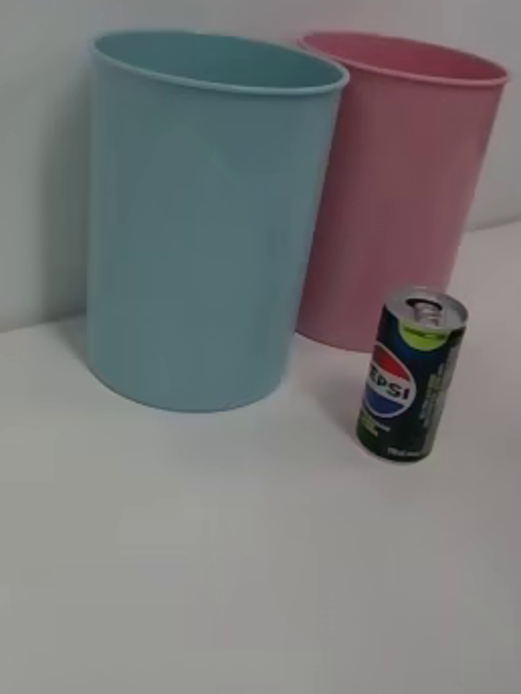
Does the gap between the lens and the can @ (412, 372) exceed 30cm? Yep.
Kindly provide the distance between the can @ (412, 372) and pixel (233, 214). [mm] About 141mm.
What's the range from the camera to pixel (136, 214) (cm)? About 46.4cm.
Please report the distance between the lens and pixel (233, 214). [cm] About 45.6cm.
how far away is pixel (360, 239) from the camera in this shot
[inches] About 22.7in.
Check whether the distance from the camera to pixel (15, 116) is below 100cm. Yep.
